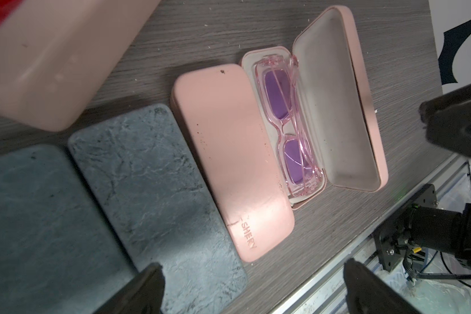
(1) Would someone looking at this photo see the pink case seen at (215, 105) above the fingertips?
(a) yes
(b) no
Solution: a
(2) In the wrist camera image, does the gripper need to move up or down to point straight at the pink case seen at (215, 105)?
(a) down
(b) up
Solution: b
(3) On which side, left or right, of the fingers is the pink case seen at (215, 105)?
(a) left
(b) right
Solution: a
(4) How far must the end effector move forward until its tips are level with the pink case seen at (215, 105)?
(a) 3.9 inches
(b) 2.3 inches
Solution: a
